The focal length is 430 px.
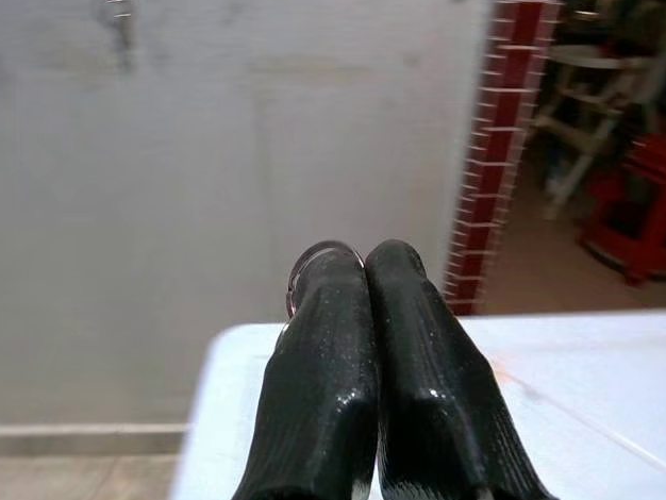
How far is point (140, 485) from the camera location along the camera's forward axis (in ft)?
3.073

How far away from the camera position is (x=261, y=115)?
24.81 inches

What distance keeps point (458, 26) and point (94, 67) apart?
0.498m

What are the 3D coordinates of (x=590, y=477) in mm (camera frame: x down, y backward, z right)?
(106, -202, 120)

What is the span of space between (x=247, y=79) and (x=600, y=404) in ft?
1.832

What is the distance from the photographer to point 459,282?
76.5cm

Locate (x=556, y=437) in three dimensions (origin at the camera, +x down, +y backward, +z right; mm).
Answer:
(95, -218, 113)

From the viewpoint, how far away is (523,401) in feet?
0.773

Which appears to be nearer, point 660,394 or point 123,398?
point 660,394

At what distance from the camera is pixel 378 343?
0.069 meters

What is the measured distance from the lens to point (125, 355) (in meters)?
0.861

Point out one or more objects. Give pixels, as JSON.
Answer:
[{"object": "ring", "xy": [314, 256]}]

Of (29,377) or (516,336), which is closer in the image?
(516,336)

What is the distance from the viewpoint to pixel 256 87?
0.609 meters

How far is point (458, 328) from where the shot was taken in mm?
69

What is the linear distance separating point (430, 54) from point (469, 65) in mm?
58

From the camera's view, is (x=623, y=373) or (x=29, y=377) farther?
(x=29, y=377)

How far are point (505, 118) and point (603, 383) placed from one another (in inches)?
18.09
